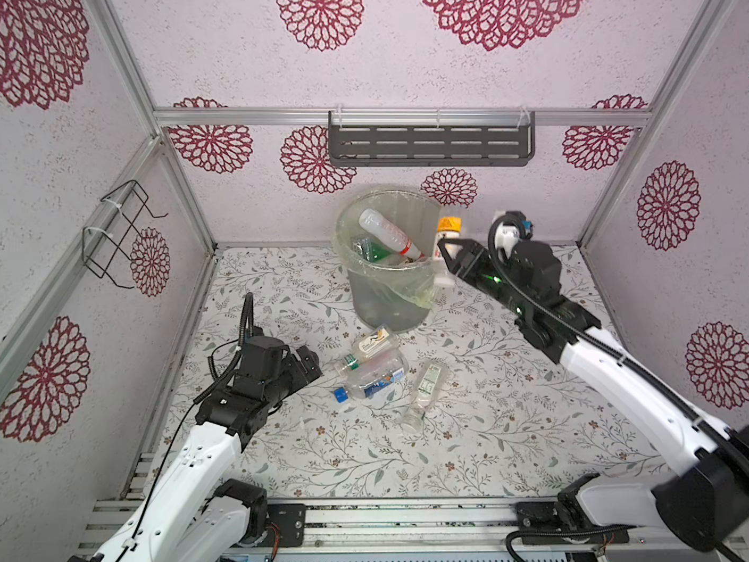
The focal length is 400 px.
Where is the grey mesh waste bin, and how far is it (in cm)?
(383, 308), 103.3 cm
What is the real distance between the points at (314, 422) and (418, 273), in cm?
40.9
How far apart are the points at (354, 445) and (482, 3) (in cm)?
94.5
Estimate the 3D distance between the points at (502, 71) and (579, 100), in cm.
21.1
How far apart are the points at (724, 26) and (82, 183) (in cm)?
127.8
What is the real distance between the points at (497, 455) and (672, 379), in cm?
45.9
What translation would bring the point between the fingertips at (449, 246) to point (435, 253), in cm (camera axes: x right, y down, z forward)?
-2.8, 1.5, -2.0
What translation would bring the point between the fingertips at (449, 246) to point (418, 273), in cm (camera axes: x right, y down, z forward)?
-5.1, 5.0, 6.1
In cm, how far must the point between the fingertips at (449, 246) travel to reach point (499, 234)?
10.8
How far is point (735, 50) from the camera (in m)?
0.750
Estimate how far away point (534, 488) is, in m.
0.798
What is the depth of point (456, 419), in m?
0.886
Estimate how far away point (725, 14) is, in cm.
77.0
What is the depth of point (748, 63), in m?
0.727
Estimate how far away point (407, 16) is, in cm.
80.2
